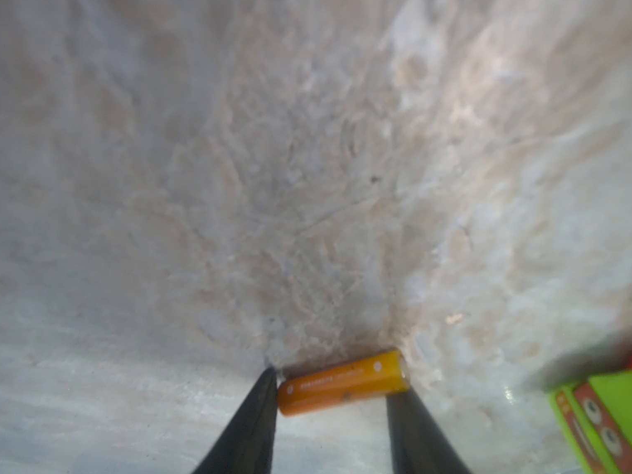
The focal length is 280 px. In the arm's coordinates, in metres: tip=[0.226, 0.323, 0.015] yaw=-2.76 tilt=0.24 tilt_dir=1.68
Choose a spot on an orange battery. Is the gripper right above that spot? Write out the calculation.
Orange battery: at (373, 377)
Where the gripper would land: (328, 385)
Error right in the image ≈ 0.013 m
Error up in the image ≈ 0.017 m
Image right, in the arm's axes = (cos(yaw), sin(yaw)) = (cos(-2.76), sin(-2.76)) = (-0.928, -0.372)
Image up, in the arm's axes = (-sin(yaw), cos(yaw)) = (0.372, -0.928)
Move = error right · image right + error up · image up = 0.013 · (-0.928, -0.372) + 0.017 · (0.372, -0.928) = (-0.006, -0.021) m
Target = tip + move = (0.226, 0.323) + (-0.006, -0.021) = (0.220, 0.302) m
Length of the move = √((-0.006)² + (-0.021)²) = 0.022 m
Lined up (within 0.02 m)? 0.022 ≥ 0.02, so no
